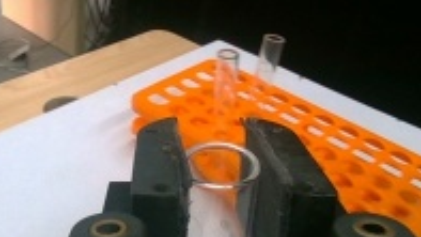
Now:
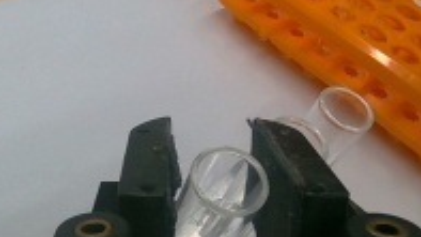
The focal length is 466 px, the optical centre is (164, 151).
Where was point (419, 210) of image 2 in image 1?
out of view
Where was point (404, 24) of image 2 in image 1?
hidden
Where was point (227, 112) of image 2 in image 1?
hidden
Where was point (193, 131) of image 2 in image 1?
out of view
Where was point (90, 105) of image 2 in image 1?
[31, 232]
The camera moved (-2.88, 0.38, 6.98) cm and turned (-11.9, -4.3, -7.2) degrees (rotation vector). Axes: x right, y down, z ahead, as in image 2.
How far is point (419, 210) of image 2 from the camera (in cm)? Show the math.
Same point in image 1: out of view, so can't triangulate
Depth ≈ 25.2 cm
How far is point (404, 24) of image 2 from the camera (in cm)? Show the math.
Same point in image 1: hidden, so can't triangulate
Depth ≈ 27.8 cm
